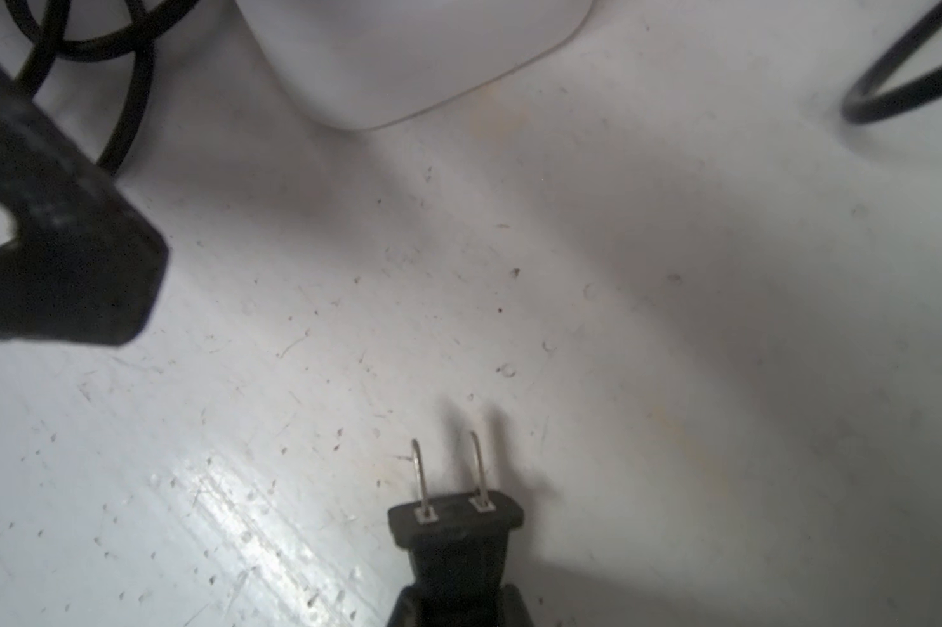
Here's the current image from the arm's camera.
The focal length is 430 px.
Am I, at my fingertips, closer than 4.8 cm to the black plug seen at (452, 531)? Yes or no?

Yes.

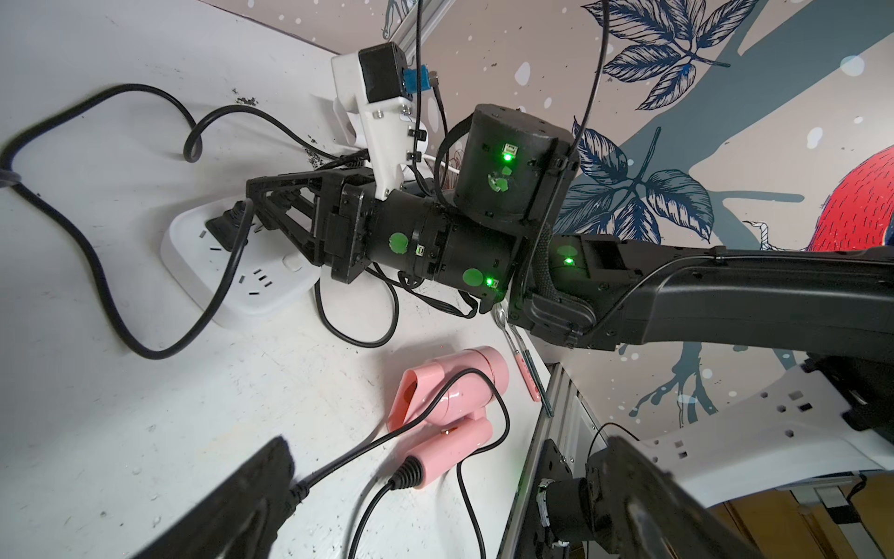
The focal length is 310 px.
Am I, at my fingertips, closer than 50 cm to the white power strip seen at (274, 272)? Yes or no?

Yes.

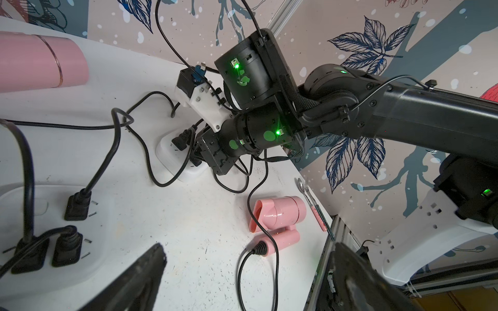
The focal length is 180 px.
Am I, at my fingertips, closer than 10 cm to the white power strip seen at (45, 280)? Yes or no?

No.

